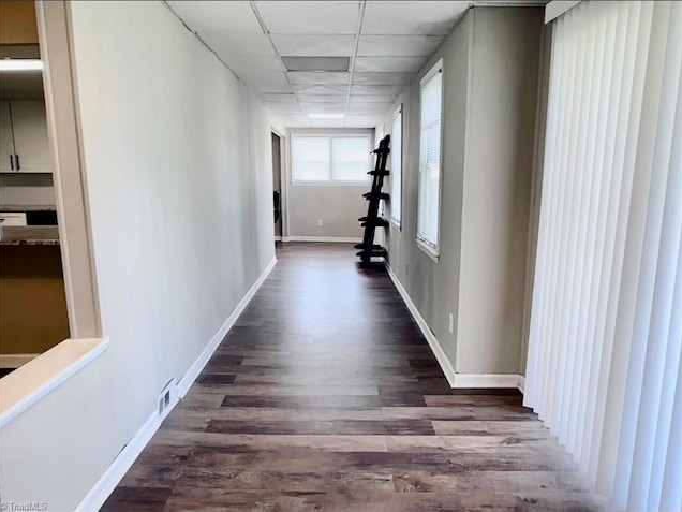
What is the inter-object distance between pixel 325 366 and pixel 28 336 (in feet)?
6.76

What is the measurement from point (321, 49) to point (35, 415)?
9.22 feet

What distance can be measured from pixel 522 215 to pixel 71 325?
238 centimetres

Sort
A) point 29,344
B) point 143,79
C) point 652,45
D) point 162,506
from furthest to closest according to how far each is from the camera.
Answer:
point 29,344, point 143,79, point 162,506, point 652,45

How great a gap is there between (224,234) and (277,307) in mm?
1138

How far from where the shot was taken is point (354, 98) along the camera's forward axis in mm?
5301

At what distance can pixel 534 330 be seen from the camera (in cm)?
244

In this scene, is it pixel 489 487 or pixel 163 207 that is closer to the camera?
pixel 489 487

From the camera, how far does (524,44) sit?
249 cm

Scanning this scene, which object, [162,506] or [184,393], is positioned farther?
[184,393]

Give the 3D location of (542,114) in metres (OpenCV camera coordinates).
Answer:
(1.12, -0.79, 2.49)

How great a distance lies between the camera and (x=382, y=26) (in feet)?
9.02

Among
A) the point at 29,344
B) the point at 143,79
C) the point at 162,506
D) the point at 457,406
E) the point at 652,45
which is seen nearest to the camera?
the point at 652,45

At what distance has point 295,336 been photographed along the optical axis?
3.75 metres

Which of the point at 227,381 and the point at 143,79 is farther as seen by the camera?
the point at 227,381

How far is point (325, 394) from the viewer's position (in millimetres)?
2754

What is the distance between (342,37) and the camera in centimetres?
295

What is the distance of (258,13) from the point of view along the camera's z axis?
2.53 m

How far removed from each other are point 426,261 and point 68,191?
273 cm

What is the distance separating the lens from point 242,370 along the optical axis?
3.08m

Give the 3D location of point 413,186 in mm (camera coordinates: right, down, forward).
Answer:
(737, -710, 4547)

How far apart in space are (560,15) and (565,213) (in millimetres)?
940

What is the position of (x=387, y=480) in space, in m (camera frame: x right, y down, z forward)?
(0.21, 0.99, 1.98)
